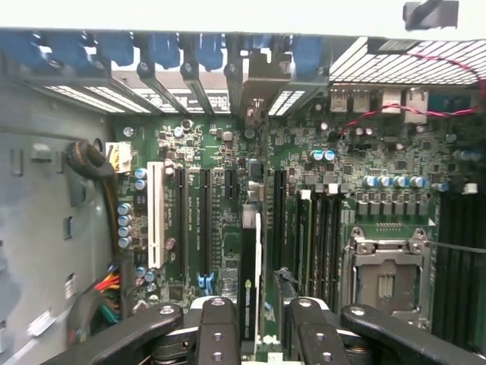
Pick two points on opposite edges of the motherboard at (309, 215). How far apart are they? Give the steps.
Physical size ≈ 27.3 cm
Edge pixels: (118, 231), (440, 205)
Apparent size = √((440 - 118)² + (231 - 205)²) = 323 px
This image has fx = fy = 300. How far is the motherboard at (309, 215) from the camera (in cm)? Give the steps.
Depth = focal length · physical size / apparent size = 300 · 27.3 / 323 = 25.4 cm
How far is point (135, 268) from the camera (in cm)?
25.1
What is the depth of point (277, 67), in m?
0.13
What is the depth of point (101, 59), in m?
0.14
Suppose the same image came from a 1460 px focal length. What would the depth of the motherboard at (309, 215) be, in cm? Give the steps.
Depth = focal length · physical size / apparent size = 1460 · 27.3 / 323 = 123.4 cm
